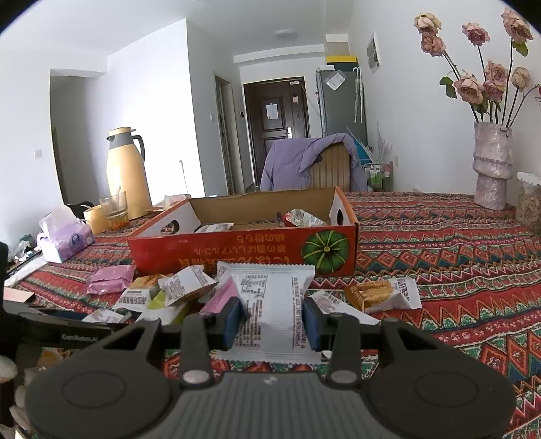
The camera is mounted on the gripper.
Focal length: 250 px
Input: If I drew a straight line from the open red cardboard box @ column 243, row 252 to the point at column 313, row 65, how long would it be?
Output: 4.90 metres
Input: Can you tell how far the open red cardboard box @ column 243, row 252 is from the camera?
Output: 0.32 metres
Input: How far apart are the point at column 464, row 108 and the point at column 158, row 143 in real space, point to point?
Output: 3.07 metres
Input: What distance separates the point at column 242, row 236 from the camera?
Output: 0.31 metres
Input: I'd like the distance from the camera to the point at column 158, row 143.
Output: 2.72 metres
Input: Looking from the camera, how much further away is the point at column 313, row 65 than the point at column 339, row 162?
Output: 2.59 metres
